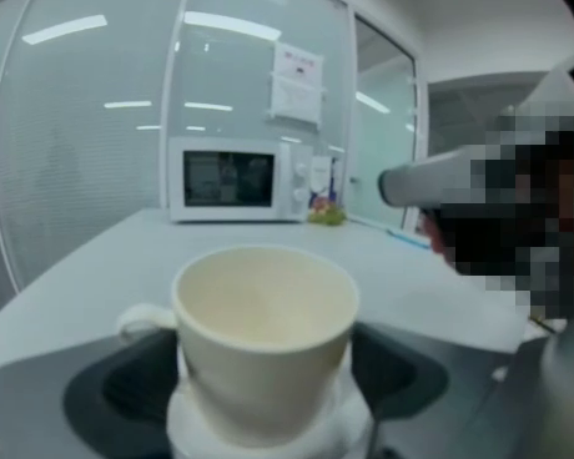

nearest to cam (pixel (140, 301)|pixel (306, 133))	pixel (140, 301)
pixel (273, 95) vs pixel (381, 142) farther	pixel (381, 142)
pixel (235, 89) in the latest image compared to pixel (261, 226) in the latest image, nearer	pixel (261, 226) in the latest image
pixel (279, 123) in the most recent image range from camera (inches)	36.0
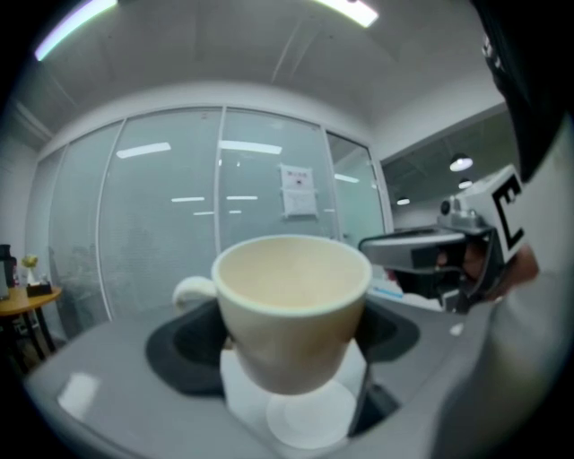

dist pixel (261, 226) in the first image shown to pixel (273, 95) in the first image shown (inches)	29.5
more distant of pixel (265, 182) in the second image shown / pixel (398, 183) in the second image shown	pixel (398, 183) in the second image shown
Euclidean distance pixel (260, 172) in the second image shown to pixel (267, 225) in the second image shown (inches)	17.2
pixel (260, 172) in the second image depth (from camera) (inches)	40.0
